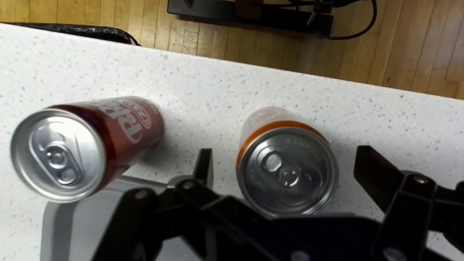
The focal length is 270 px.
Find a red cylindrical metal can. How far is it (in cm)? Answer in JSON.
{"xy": [81, 140], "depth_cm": 15.2}
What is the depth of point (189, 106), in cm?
24.8
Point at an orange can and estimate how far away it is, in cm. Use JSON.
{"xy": [287, 165], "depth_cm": 14.3}
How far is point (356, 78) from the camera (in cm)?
106.7
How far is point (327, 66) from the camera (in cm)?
107.0
